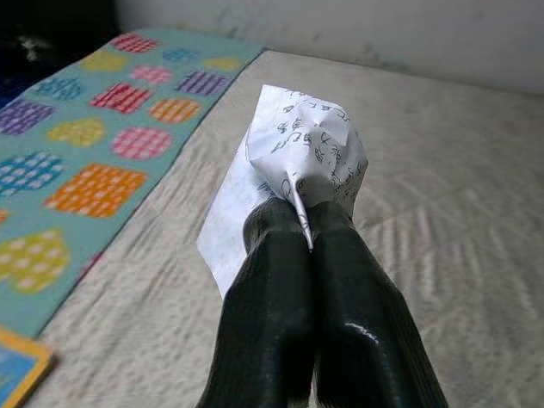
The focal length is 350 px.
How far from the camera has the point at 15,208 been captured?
602 mm

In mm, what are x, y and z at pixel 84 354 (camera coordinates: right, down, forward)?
(-229, 184, 435)

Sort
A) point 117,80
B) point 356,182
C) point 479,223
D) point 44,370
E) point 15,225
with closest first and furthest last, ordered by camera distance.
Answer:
point 356,182 < point 44,370 < point 15,225 < point 479,223 < point 117,80

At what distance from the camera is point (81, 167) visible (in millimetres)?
697

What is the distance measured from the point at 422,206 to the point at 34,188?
730 mm

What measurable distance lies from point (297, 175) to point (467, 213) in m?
0.705

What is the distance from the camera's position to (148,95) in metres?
0.923

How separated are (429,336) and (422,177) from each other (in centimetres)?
38.4

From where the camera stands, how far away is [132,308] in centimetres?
48.3

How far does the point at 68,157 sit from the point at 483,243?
31.98 inches

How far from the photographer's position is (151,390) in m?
0.410

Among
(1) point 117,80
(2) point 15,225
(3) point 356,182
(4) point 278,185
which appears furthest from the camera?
(1) point 117,80

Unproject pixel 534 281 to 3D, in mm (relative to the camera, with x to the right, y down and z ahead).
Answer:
(430, 126, 577)

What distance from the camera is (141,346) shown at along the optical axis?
1.463 ft

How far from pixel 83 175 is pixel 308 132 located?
27.11 inches

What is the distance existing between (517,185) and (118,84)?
1.015 m

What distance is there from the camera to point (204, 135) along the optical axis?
2.675 ft

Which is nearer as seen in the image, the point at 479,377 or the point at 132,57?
the point at 479,377

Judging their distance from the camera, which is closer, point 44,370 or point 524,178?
point 44,370

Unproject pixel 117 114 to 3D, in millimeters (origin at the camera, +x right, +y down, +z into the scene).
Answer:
(-372, -216, 849)

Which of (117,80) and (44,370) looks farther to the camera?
(117,80)

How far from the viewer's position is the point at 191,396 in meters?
0.408

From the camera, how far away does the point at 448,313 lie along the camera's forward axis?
515 mm
